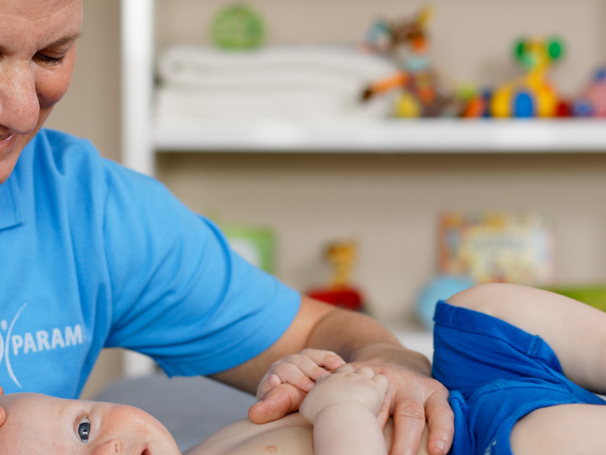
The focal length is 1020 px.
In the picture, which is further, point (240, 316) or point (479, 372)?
point (240, 316)

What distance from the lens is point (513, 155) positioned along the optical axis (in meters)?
2.61

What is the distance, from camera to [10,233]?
125cm

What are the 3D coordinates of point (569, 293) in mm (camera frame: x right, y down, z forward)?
(578, 146, 2309)

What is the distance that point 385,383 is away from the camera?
1.13m

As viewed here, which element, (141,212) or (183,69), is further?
(183,69)

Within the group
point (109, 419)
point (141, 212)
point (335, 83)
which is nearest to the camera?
point (109, 419)

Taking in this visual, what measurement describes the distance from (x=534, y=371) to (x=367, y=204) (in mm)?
1508

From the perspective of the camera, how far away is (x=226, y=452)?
1169 millimetres

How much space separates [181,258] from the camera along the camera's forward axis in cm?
140

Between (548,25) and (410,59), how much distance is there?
414mm

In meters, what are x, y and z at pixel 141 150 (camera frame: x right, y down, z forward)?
(-0.36, -0.17, 2.24)

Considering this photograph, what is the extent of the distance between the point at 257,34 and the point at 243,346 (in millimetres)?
1144

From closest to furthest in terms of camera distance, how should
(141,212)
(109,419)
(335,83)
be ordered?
(109,419), (141,212), (335,83)

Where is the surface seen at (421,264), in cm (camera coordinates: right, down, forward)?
(29, 9, 262)

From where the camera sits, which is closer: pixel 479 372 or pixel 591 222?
pixel 479 372

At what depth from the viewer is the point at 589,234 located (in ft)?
8.63

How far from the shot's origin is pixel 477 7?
2.58m

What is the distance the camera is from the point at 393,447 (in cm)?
106

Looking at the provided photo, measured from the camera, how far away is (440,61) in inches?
101

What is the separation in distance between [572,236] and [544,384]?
1.59m

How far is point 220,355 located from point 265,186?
1199 mm

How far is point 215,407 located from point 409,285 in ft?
3.45
